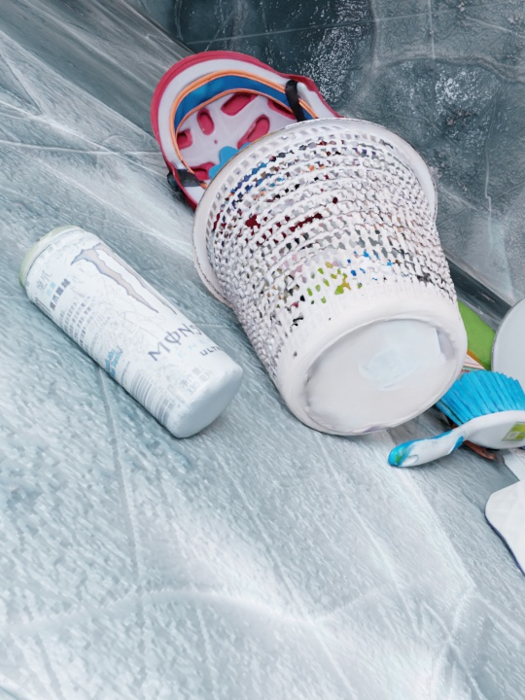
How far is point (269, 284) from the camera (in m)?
0.932
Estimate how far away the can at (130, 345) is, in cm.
55.7
